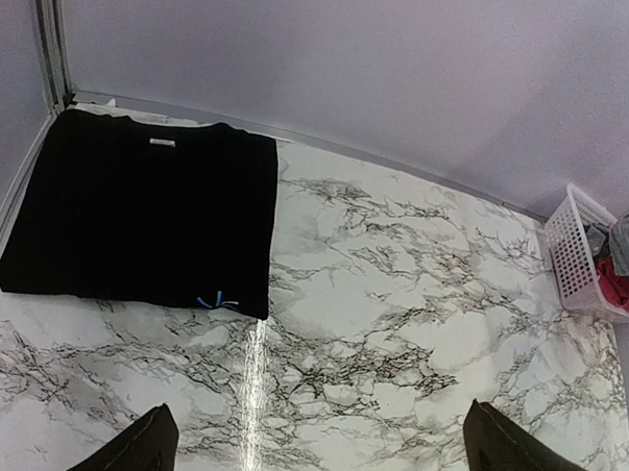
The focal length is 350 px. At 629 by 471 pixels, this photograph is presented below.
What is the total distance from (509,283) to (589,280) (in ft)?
0.518

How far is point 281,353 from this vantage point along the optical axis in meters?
0.341

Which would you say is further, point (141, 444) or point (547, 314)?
point (547, 314)

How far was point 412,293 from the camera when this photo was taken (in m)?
0.435

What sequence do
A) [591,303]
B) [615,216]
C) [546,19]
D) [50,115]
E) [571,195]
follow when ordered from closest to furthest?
[546,19]
[50,115]
[591,303]
[571,195]
[615,216]

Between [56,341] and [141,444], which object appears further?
[56,341]

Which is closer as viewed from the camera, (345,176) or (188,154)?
(188,154)

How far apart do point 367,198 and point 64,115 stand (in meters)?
0.418

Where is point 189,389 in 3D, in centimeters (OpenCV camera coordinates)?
(-11.8, 14.3, 29.4)

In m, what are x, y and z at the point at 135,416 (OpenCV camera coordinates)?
(-0.164, 0.163, 0.263)

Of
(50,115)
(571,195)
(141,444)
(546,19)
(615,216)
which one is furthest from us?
(615,216)

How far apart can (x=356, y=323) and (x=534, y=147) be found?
424 mm

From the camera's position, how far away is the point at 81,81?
1.320 ft

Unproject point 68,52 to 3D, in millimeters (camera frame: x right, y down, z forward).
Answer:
(-336, -254, 357)

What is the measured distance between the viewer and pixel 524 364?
44.9 centimetres

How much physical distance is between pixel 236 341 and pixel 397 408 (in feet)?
0.637

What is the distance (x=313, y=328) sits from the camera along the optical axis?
0.367 m

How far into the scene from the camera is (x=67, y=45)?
1.138 feet

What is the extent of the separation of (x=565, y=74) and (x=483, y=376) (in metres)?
0.437

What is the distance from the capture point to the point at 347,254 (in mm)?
428

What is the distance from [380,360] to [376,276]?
104mm

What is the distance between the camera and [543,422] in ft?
1.342

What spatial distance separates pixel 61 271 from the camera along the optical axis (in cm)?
27.7
